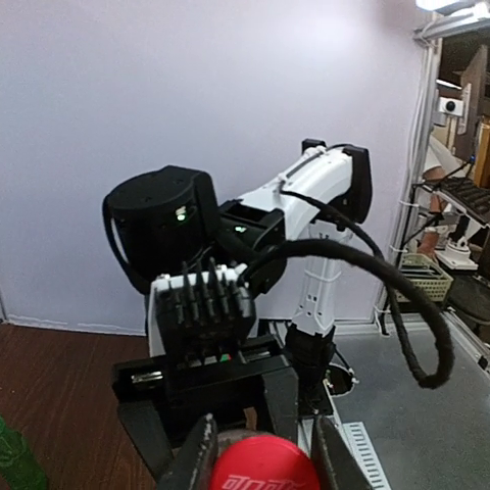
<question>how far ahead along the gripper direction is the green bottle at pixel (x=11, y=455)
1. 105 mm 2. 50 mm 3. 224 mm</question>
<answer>1</answer>
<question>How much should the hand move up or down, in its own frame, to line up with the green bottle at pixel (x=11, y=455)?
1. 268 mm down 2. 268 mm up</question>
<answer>1</answer>
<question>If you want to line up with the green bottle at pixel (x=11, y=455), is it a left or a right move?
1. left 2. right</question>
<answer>1</answer>
